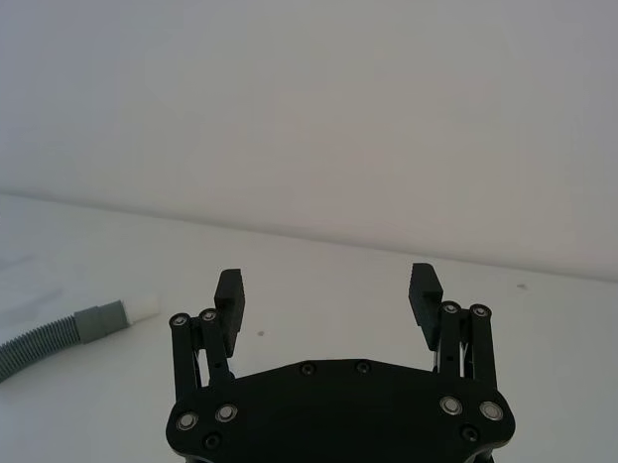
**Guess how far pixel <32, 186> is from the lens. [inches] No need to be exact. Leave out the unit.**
24

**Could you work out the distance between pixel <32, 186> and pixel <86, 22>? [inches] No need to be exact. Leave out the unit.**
11

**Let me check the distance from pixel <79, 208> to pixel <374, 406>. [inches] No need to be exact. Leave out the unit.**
23

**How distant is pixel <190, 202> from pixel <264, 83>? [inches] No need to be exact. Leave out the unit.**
8

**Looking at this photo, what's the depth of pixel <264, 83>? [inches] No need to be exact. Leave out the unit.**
17

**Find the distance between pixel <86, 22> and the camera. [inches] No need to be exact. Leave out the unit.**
18

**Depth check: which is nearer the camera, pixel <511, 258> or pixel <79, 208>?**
pixel <511, 258>

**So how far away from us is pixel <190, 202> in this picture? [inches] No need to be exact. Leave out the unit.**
22

